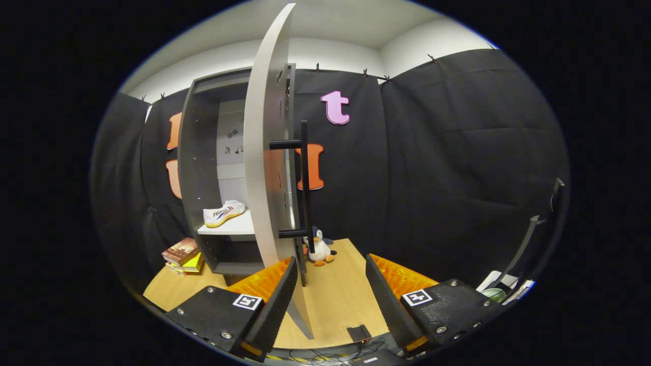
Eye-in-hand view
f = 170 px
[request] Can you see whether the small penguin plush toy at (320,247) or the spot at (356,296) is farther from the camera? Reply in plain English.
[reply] Comparing the spot at (356,296) and the small penguin plush toy at (320,247), the more distant object is the small penguin plush toy at (320,247).
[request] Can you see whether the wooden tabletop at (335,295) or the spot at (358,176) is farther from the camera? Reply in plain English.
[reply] Comparing the spot at (358,176) and the wooden tabletop at (335,295), the more distant object is the spot at (358,176).
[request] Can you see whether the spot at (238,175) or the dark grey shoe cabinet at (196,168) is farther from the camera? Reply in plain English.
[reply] Comparing the dark grey shoe cabinet at (196,168) and the spot at (238,175), the more distant object is the spot at (238,175).
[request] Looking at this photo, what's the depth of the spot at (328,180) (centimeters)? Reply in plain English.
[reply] The spot at (328,180) is at a depth of 97.5 centimeters.
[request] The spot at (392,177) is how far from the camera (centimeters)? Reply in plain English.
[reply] The photo places the spot at (392,177) at a depth of 110.2 centimeters.
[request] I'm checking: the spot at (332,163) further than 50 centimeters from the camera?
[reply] Yes
